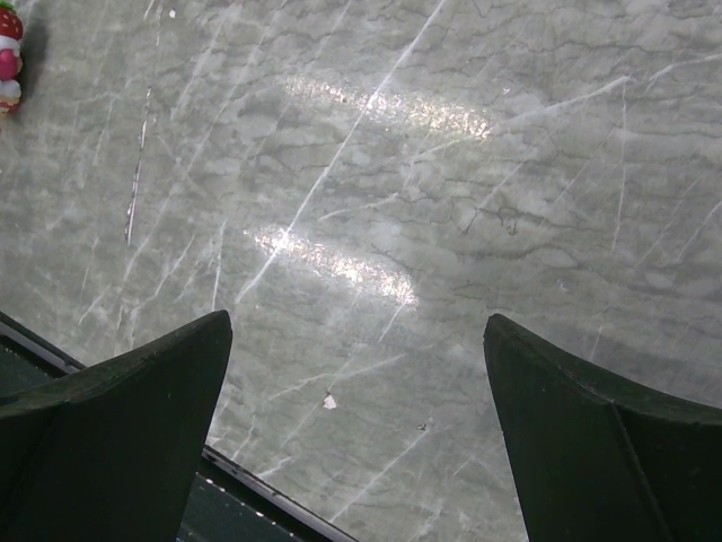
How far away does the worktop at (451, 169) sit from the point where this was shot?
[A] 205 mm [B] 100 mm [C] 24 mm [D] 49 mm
[A] 205 mm

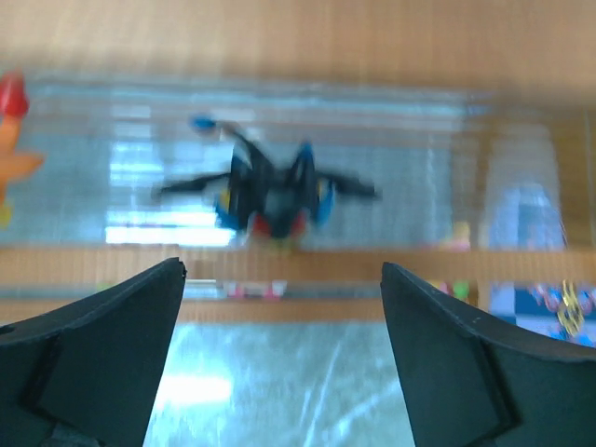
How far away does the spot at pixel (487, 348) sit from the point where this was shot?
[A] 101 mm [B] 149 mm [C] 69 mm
[C] 69 mm

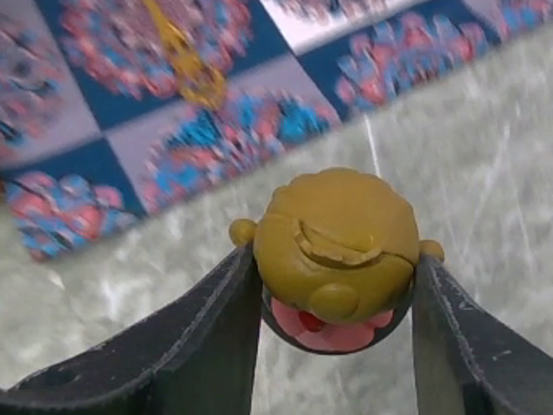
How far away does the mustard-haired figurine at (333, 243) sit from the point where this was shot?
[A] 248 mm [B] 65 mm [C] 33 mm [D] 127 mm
[D] 127 mm

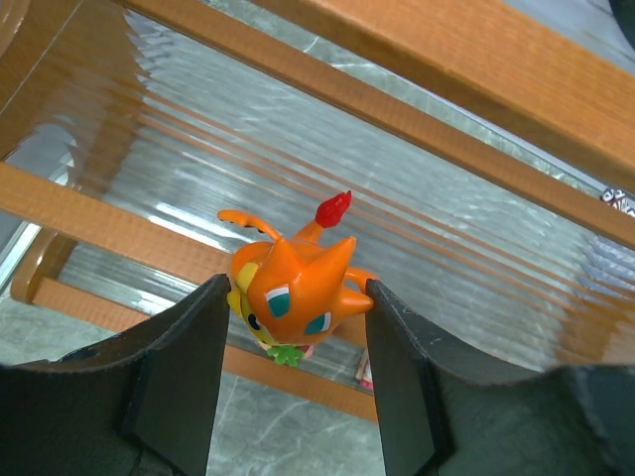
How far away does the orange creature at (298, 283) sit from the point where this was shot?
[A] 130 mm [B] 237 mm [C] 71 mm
[A] 130 mm

